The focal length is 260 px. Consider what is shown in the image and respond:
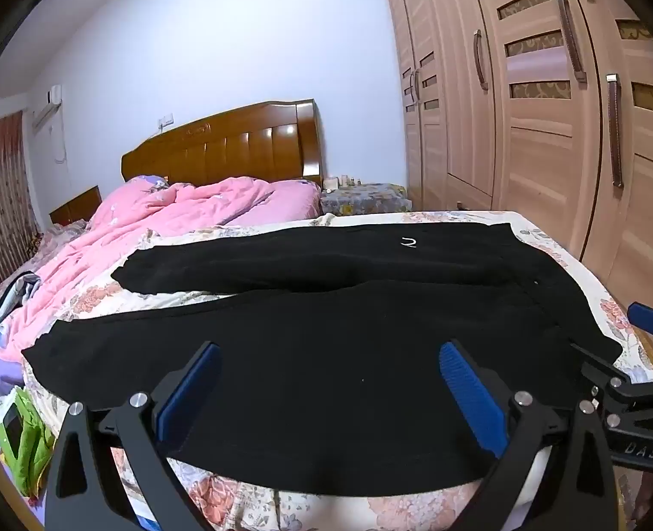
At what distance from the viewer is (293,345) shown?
27.8 cm

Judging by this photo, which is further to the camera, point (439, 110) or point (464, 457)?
point (439, 110)

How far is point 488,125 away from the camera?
62.6cm

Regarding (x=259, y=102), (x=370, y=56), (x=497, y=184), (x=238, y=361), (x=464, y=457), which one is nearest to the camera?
(x=464, y=457)

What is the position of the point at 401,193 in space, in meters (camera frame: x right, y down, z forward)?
(0.505, -0.490, 1.692)

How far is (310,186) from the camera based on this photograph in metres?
1.561

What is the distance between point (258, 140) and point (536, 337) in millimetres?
1865

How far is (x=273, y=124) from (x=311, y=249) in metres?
1.572

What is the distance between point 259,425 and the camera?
7.71 inches

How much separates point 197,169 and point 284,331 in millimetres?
1871

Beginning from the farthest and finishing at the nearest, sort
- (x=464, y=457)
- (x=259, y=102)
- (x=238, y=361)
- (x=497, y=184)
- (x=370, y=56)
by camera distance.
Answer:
(x=259, y=102) > (x=370, y=56) > (x=497, y=184) > (x=238, y=361) > (x=464, y=457)

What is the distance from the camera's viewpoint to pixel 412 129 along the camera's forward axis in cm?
147.1

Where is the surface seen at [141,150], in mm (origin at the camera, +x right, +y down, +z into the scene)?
(-1623, -1017, 1738)

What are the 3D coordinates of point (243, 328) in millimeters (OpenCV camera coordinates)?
(-103, 77, 310)

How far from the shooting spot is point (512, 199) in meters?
0.590

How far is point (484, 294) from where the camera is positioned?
0.293 metres

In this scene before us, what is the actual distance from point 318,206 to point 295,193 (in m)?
0.165

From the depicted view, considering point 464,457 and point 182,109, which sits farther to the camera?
point 182,109

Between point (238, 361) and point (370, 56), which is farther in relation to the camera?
point (370, 56)

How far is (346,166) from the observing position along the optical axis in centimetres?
185.9

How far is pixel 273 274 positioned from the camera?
0.368 metres

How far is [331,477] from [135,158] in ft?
8.496

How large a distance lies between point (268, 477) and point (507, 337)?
264mm
